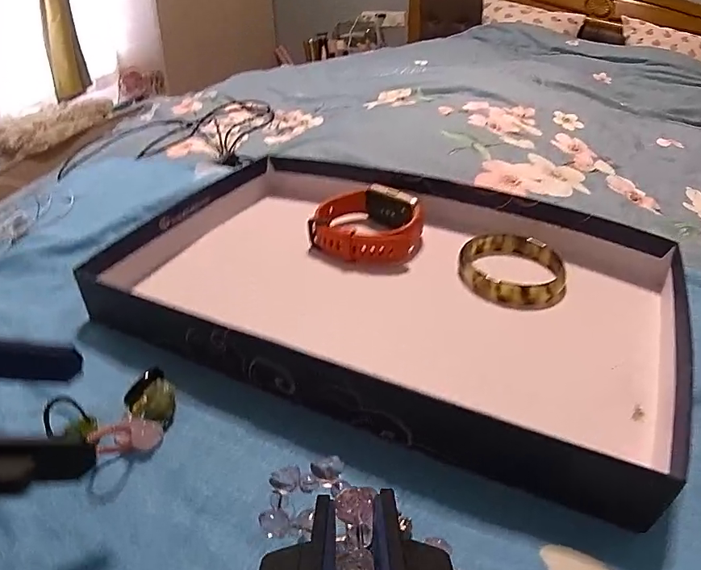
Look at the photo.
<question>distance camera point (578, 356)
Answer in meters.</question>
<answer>0.215</answer>
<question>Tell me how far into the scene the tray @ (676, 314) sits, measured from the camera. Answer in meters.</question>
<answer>0.212</answer>
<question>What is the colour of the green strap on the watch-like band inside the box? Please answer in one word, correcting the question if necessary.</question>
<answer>Orange</answer>
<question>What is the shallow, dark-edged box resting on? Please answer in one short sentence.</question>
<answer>The box is resting on a bed.</answer>
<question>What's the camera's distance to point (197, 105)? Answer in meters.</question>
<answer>1.111</answer>
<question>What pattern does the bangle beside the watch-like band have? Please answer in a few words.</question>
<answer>Mottled brown and yellow patches</answer>
